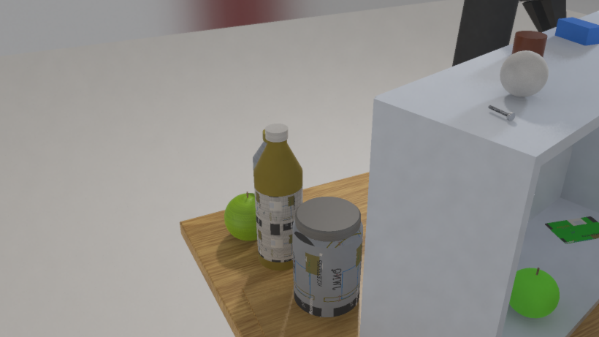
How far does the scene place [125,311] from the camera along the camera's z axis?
1902 mm

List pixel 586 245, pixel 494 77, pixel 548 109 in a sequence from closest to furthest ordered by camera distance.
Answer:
pixel 548 109 < pixel 494 77 < pixel 586 245

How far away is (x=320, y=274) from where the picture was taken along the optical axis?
66.8 centimetres

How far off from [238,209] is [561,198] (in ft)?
1.786

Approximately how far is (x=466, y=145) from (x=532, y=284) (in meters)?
0.318

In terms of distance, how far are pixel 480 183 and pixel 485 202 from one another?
0.017m

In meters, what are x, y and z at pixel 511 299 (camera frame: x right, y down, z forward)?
(0.261, 0.161, 0.675)

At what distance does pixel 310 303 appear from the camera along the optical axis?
2.282 ft

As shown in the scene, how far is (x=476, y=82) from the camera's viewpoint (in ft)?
1.707

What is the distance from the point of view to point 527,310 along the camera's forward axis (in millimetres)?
662

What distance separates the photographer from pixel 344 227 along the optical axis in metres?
0.648

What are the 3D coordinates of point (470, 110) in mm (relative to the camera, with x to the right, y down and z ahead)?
(143, -48, 461)

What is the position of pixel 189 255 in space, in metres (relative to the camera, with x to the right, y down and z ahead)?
(-0.429, 0.340, 2.170)

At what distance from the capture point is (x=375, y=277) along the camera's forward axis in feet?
1.858

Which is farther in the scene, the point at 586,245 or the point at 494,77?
the point at 586,245

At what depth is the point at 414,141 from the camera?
18.35 inches

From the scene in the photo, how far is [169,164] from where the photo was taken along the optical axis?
9.285ft

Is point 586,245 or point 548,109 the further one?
point 586,245

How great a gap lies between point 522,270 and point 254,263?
1.201 ft

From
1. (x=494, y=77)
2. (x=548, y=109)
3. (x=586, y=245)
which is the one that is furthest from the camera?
(x=586, y=245)

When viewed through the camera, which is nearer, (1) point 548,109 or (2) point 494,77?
(1) point 548,109

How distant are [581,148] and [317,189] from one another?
17.31 inches

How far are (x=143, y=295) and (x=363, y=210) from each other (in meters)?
1.292
